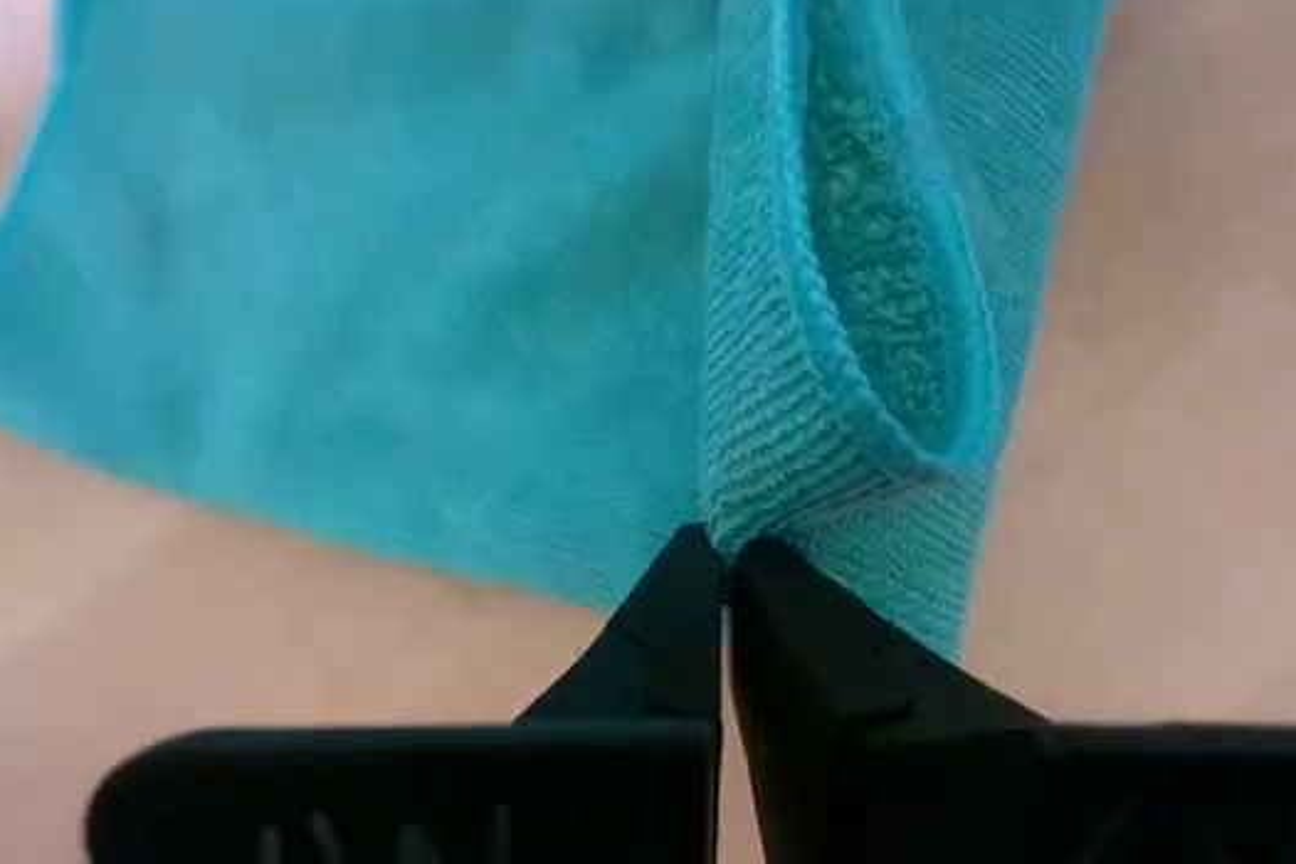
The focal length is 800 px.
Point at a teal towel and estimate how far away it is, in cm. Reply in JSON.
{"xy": [490, 270], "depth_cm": 15.7}
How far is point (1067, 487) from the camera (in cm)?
13.7
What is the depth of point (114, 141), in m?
0.172
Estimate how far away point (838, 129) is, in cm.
11.2
